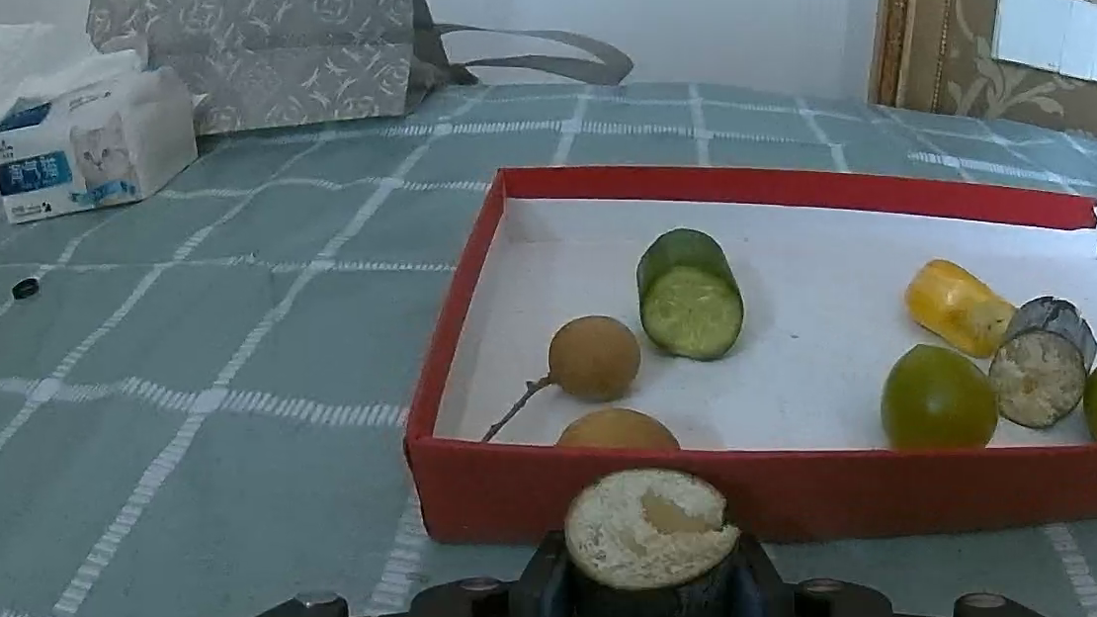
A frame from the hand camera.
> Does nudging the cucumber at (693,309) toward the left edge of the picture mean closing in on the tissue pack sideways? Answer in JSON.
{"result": "yes"}
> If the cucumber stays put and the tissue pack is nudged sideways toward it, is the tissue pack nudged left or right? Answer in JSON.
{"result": "right"}
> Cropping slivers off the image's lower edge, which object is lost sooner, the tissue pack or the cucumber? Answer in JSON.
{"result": "the cucumber"}
